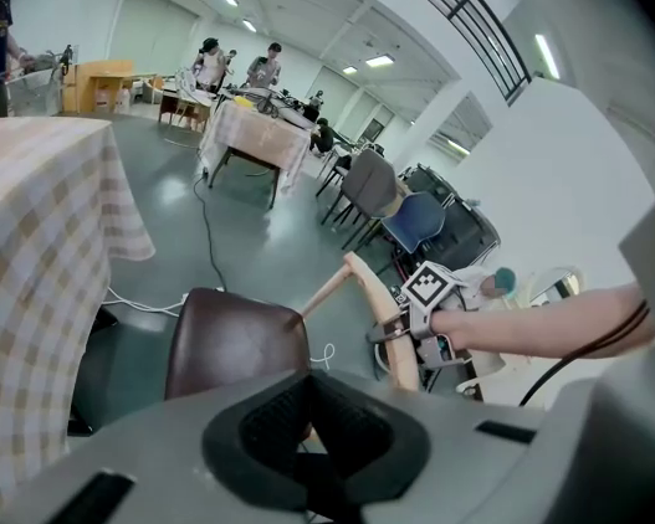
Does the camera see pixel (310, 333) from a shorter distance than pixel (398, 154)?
yes

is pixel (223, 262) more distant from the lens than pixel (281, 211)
no

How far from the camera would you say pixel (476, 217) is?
It's about 1.47 m away.

